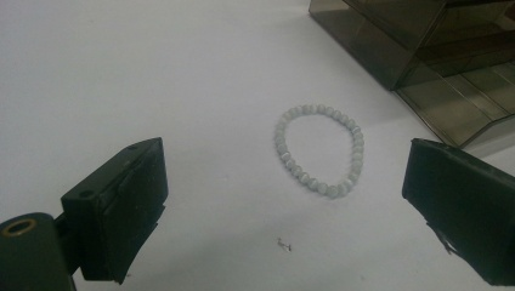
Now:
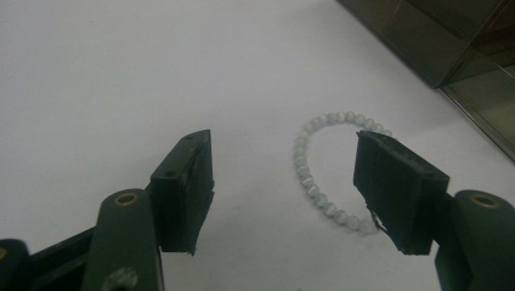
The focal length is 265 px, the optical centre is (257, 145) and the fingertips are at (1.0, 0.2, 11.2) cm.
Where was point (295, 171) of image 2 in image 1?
[274, 150]
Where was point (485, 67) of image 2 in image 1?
[428, 76]
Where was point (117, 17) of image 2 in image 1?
[115, 19]
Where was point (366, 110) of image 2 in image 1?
[334, 105]
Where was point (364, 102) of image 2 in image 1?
[333, 99]
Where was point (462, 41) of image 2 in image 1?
[408, 52]
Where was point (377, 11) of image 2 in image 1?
[344, 27]
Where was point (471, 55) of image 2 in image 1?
[416, 64]
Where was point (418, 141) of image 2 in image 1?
[376, 130]
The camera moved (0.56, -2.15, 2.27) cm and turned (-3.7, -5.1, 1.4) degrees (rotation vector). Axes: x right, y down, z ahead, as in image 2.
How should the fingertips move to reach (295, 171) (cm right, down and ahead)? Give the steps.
Same point in image 1: (274, 150)
Lens distortion: small
Corrected for the turn = (274, 150) rotated by (3.7, 5.1, -1.4) degrees = (298, 132)
Shift in y = 132 - 171 = -39 px
Pixels from centre = 132 - 145 = -13 px
Depth = (focal length * move down - pixels from centre * move ahead) / shift = (265 * (-2.15) - (-13) * 2.27) / (-39) = (-569.75 - (-29.51)) / (-39) = -540.24 / (-39) = 13.9 cm
Right of the camera = (x - centre x) * depth / focal length = (295 - 257) * 13.9 / 265 = 2.0 cm
Down from the camera = (y - centre y) * depth / focal length = (171 - 145) * 13.9 / 265 = 1.4 cm
Offset = (right, down, depth) - fingertips = (2.0, 1.4, 13.9) - (1.0, 0.2, 11.2) = (1.0, 1.2, 2.7) cm
Between the fingers? no
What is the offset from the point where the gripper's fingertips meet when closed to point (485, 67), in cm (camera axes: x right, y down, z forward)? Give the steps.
Same point in image 1: (428, 76)
Lens distortion: small
Corrected for the turn = (428, 76) rotated by (3.7, 5.1, -1.4) degrees = (465, 47)
Shift in x = 465 - 485 = -20 px
Pixels from centre = 465 - 257 = 208 px
Depth = (focal length * move right - pixels from centre * move ahead) / shift = (265 * 0.56 - 208 * 2.27) / (-20) = (148.4 - 472.16) / (-20) = -323.76 / (-20) = 16.2 cm
Right of the camera: about 14.1 cm
Down from the camera: about -4.9 cm
Offset = (right, down, depth) - fingertips = (14.1, -4.9, 16.2) - (1.0, 0.2, 11.2) = (13.1, -5.1, 5.0) cm
Between the fingers? no
